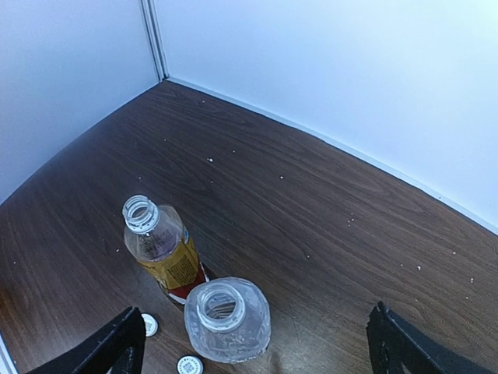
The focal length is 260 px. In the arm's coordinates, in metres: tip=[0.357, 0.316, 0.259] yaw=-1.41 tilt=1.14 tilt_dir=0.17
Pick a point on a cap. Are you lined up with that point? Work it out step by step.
Cap: pixel (189, 364)
Where the gripper would land, going straight down: (261, 352)
Error right in the picture ≈ -0.089 m
Error up in the picture ≈ -0.007 m
Picture right, in the arm's axes = (cos(yaw), sin(yaw)) = (cos(-1.41), sin(-1.41)) = (0.160, -0.987)
Picture up, in the arm's axes = (-sin(yaw), cos(yaw)) = (0.987, 0.160)
Move = error right * picture right + error up * picture up = -0.089 * (0.160, -0.987) + (-0.007) * (0.987, 0.160) = (-0.021, 0.087) m
Goal = tip + move = (0.357, 0.316) + (-0.021, 0.087) = (0.336, 0.403) m
Length of the move = sqrt((-0.021)^2 + 0.087^2) = 0.089 m
Lined up (within 0.02 m)? 0.089 >= 0.02, so no
